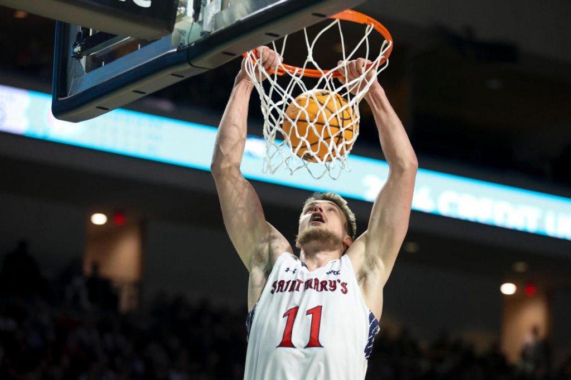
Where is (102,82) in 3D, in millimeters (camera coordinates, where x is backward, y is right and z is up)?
(-4164, -818, 481)

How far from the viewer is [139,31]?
373 cm

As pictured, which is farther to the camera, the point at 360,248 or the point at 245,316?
the point at 245,316

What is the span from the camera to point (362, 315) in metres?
4.70

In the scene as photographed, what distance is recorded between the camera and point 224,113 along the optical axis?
17.0 ft

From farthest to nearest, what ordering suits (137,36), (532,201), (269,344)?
(532,201) > (269,344) > (137,36)

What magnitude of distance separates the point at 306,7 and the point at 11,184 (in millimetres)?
12664

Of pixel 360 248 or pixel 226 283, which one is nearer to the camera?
pixel 360 248

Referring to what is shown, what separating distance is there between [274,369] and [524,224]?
1335 cm

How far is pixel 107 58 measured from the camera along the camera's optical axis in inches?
166

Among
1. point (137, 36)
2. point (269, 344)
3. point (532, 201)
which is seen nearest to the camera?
point (137, 36)

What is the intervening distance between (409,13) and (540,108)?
545 cm

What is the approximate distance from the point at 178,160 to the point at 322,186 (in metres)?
2.34

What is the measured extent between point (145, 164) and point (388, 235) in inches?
384

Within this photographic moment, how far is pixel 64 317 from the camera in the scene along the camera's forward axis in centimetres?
1266

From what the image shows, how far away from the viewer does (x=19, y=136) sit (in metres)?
13.3

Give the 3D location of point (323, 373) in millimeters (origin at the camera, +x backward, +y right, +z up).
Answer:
(-4496, 185, -886)

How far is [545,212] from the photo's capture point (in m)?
17.3

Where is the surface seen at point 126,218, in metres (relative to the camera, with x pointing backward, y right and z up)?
(-17.72, -3.03, -0.54)

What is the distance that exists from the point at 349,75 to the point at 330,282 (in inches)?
51.3

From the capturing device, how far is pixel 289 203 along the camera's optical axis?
15.0 meters

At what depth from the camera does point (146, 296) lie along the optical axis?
57.4ft

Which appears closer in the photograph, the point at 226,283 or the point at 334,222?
the point at 334,222
